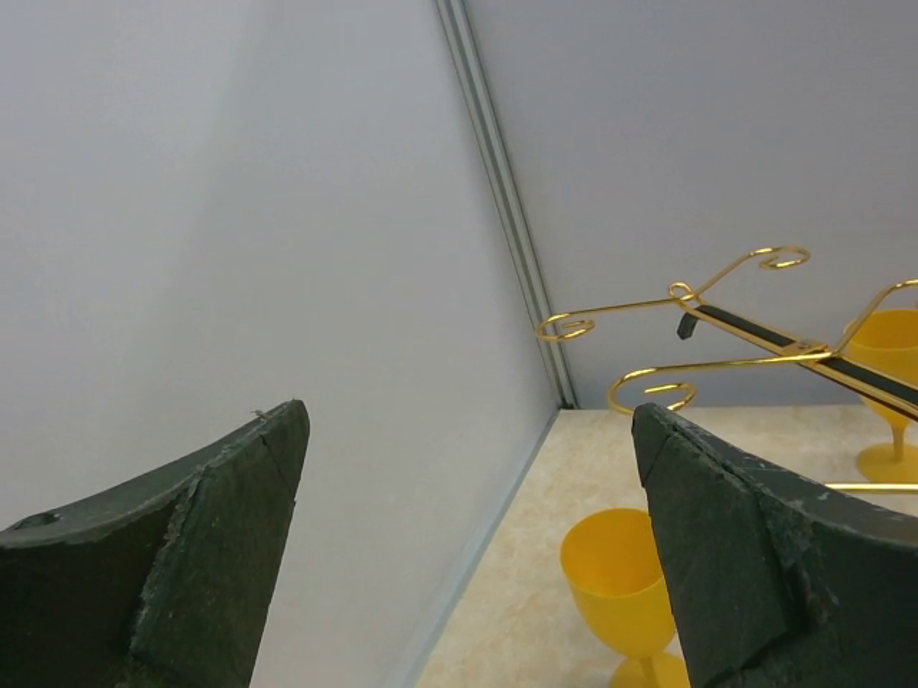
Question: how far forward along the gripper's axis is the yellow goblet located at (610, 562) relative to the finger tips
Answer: 7.2 centimeters

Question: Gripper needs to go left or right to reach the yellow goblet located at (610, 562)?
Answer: right

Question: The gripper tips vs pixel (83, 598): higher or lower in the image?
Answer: higher

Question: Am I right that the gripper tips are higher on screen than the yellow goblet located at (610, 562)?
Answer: yes

